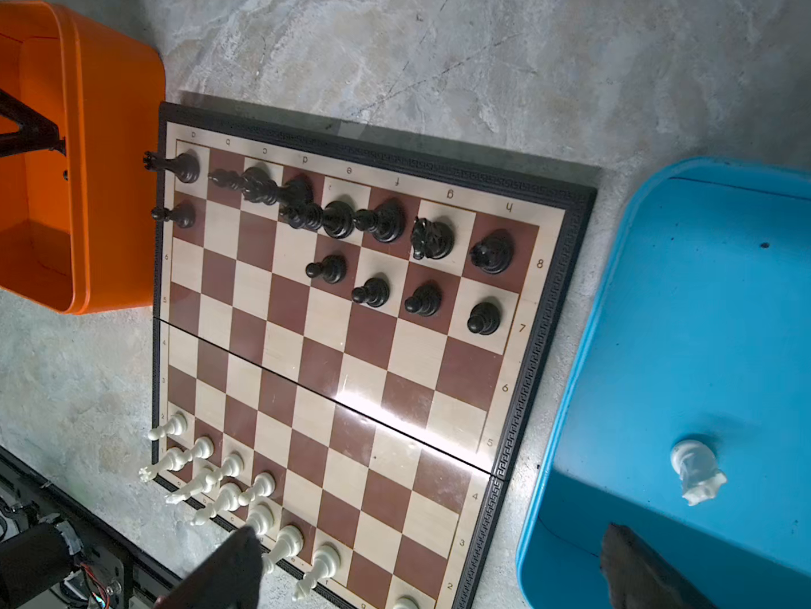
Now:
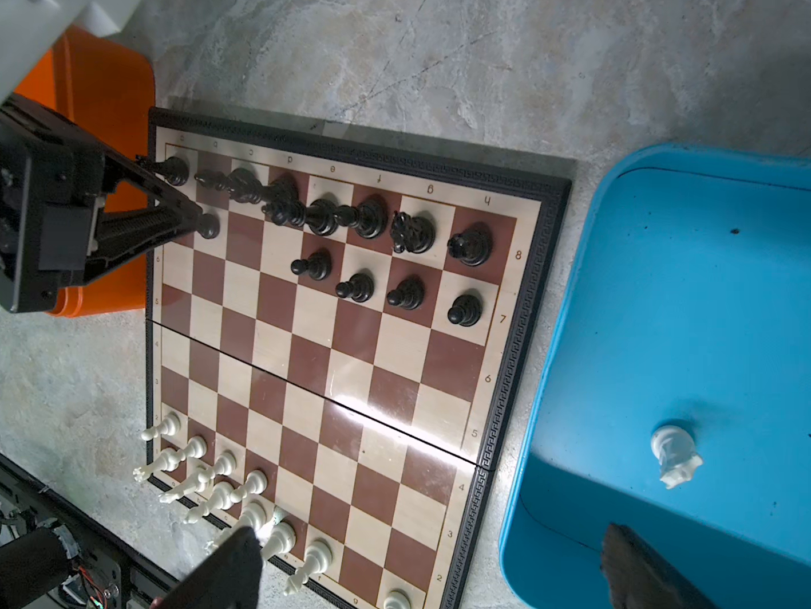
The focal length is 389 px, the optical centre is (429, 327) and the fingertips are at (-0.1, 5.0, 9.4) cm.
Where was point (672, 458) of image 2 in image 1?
[694, 475]
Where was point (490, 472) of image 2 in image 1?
[505, 482]
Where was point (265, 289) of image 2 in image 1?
[276, 290]
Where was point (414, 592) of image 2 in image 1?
[423, 599]
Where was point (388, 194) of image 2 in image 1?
[407, 198]
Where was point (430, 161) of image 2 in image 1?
[450, 166]
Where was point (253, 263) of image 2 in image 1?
[265, 264]
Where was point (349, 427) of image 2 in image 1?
[360, 432]
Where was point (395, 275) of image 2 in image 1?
[412, 281]
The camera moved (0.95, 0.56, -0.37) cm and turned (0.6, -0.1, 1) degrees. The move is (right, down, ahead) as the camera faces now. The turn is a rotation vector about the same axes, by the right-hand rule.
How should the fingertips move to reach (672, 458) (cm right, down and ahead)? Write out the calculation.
In image 1: (694, 475)
Lens distortion: small
Corrected for the turn = (694, 475) rotated by (-0.6, 0.1, -1) degrees = (699, 475)
Parallax in x = 699 − 672 = 27 px
Pixels from centre = 699 − 429 = 270 px
Depth = (focal length × move right − pixels from centre × move ahead) / parallax = (389 × 0.95 − 270 × (-0.37)) / 27 = (369.55 − (-99.9)) / 27 = 469.45 / 27 = 17.4 cm
Right of the camera ≈ 10.9 cm
Down from the camera ≈ 5.5 cm
Offset = (right, down, depth) − fingertips = (10.9, 5.5, 17.4) − (-0.1, 5.0, 9.4) = (11.0, 0.5, 8.0) cm
Between the fingers? no
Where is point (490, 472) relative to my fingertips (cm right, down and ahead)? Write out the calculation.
In image 1: (505, 482)
Lens distortion: small
Corrected for the turn = (505, 482) rotated by (-0.6, 0.1, -1) degrees = (509, 485)
Parallax in x = 509 − 490 = 19 px
Pixels from centre = 509 − 429 = 80 px
Depth = (focal length × move right − pixels from centre × move ahead) / parallax = (389 × 0.95 − 80 × (-0.37)) / 19 = (369.55 − (-29.6)) / 19 = 399.15 / 19 = 21.0 cm
Right of the camera ≈ 3.3 cm
Down from the camera ≈ 7.4 cm
Offset = (right, down, depth) − fingertips = (3.3, 7.4, 21.0) − (-0.1, 5.0, 9.4) = (3.4, 2.4, 11.6) cm
Between the fingers? no
